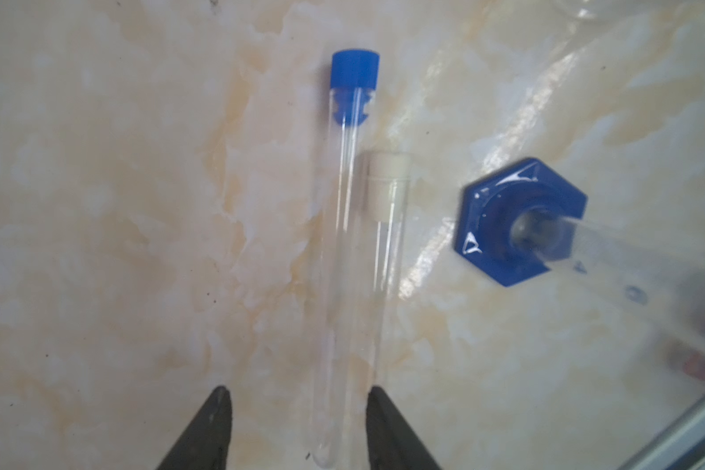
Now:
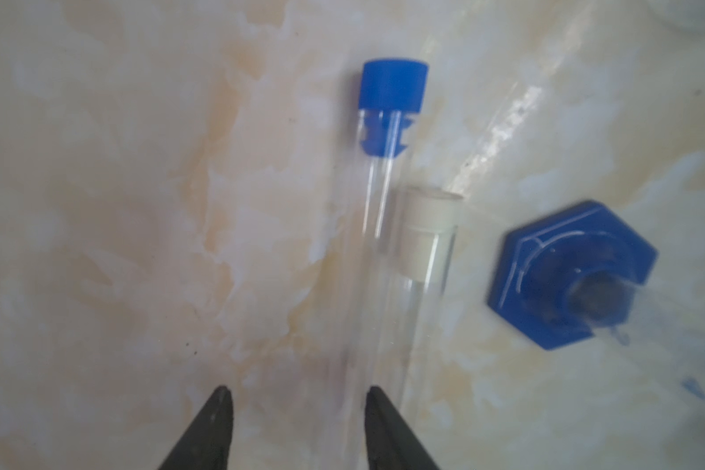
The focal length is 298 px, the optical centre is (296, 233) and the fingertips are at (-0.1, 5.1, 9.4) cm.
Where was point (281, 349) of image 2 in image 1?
[285, 295]
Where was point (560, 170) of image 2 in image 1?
[502, 134]
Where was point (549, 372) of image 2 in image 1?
[513, 308]
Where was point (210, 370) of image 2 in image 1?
[227, 317]
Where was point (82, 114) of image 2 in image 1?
[129, 106]
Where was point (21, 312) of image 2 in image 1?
[74, 270]
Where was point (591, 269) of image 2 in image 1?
[531, 207]
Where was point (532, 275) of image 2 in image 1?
[486, 220]
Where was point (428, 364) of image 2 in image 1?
[407, 305]
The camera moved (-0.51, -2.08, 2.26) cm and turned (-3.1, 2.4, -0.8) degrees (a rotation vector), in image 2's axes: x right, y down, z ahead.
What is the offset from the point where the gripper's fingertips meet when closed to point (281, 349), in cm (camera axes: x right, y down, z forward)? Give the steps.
Match in image 1: (285, 295)
Lens distortion: small
Corrected for the turn = (285, 295) rotated by (3.1, -2.4, 0.8) degrees = (272, 278)
Disparity in y = 278 − 349 = -71 px
Pixels from centre = 278 − 233 = 45 px
Depth = (focal length × move down − pixels from centre × move ahead) ÷ disparity = (298 × (-2.08) − 45 × 2.26) ÷ (-71) = (-619.84 − 101.7) ÷ (-71) = -721.54 ÷ (-71) = 10.2 cm
Right of the camera ≈ -0.5 cm
Down from the camera ≈ 3.7 cm
From the fingertips = (right, down, depth) − fingertips = (-0.5, 3.7, 10.2) − (-0.1, 5.1, 9.4) = (-0.4, -1.4, 0.8) cm
Is that point where the fingertips would close? maybe
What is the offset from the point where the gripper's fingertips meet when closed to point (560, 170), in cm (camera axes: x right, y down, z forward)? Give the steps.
Match in image 1: (502, 134)
Lens distortion: small
Corrected for the turn = (502, 134) rotated by (3.1, -2.4, 0.8) degrees = (489, 122)
Disparity in x = 489 − 560 = -71 px
Pixels from centre = 489 − 296 = 193 px
Depth = (focal length × move right − pixels from centre × move ahead) ÷ disparity = (298 × (-0.51) − 193 × 2.26) ÷ (-71) = (-151.98 − 436.18) ÷ (-71) = -588.16 ÷ (-71) = 8.3 cm
Right of the camera ≈ 7.4 cm
Down from the camera ≈ -1.6 cm
From the fingertips = (right, down, depth) − fingertips = (7.4, -1.6, 8.3) − (-0.1, 5.1, 9.4) = (7.5, -6.7, -1.1) cm
Is that point where the fingertips would close? no
